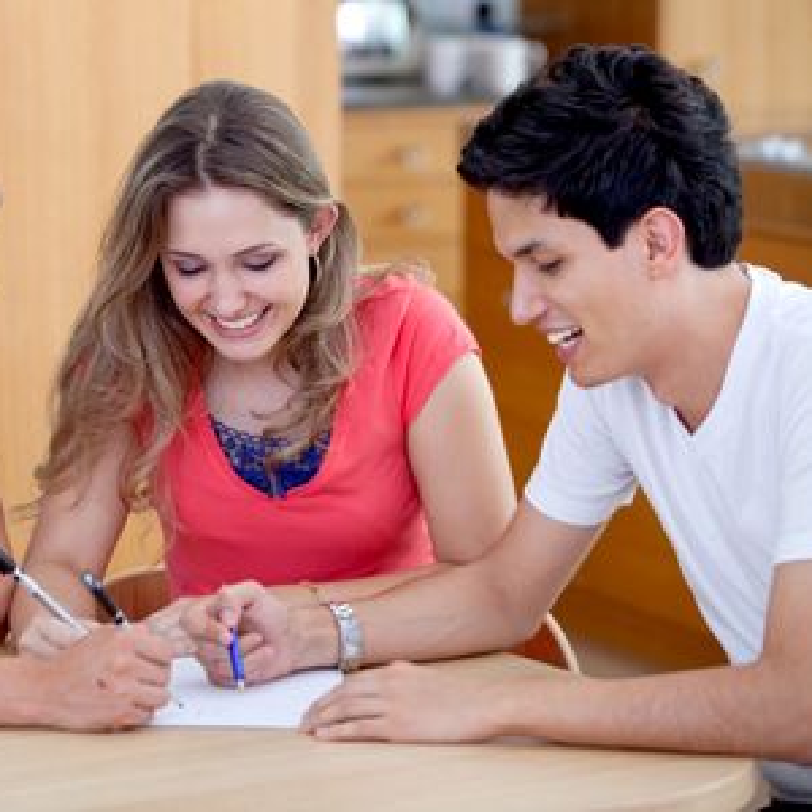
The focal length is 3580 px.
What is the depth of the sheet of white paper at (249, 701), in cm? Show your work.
Opposite edges: (169, 680), (339, 682)
Actual span ~ 15.6 cm
Span in the image = sqrt((339 - 169)**2 + (682 - 680)**2) = 170 px
Depth = focal length * actual span / span in the image = 3580 * 15.6 / 170 = 328.5 cm
